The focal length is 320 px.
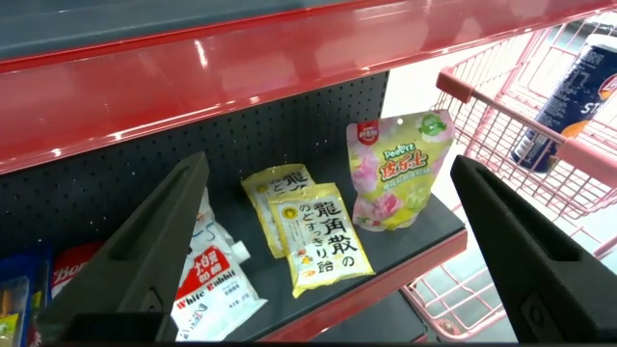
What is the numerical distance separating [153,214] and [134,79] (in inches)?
2.91

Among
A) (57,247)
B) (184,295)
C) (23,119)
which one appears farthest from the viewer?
(57,247)

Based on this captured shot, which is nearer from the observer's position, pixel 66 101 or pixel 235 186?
pixel 66 101

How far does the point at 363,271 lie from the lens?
49.8cm

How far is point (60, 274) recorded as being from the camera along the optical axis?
0.490 m

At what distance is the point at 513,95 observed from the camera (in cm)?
75.9

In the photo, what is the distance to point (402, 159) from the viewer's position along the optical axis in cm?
48.6

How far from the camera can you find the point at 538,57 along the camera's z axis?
737 mm

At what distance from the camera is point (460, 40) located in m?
0.202

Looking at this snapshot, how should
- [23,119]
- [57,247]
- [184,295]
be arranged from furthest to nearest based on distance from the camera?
[57,247]
[184,295]
[23,119]

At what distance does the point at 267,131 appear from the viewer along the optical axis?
0.589 metres

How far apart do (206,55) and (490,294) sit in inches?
43.20

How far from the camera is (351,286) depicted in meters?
0.492

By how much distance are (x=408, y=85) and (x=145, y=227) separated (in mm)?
687

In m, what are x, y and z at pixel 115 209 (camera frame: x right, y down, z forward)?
(-0.325, 0.052, 0.537)

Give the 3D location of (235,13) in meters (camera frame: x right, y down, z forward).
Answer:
(-0.034, -0.079, 0.150)

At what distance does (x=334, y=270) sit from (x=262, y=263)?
11.6 centimetres

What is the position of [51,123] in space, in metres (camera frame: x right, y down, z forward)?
(-0.105, -0.023, 0.129)

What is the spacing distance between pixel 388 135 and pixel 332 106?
0.187 meters

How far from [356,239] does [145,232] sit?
46.7 centimetres

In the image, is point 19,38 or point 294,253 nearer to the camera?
point 19,38

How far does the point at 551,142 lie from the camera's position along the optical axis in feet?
1.443
